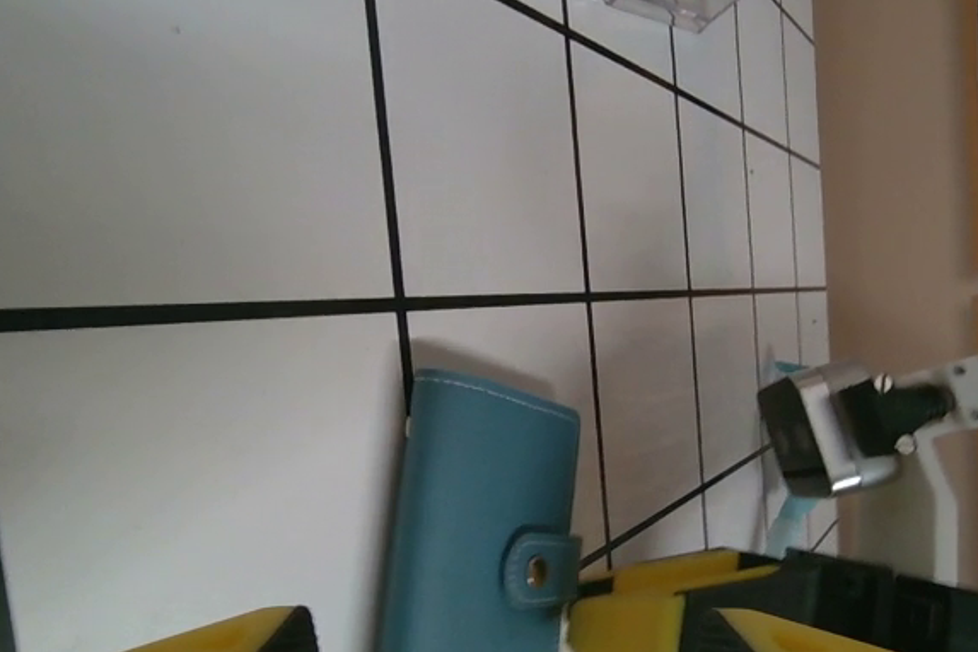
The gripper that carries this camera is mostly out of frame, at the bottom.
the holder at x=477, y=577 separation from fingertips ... 93 millimetres.
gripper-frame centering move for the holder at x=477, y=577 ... 8 millimetres to the left; 55 millimetres down.
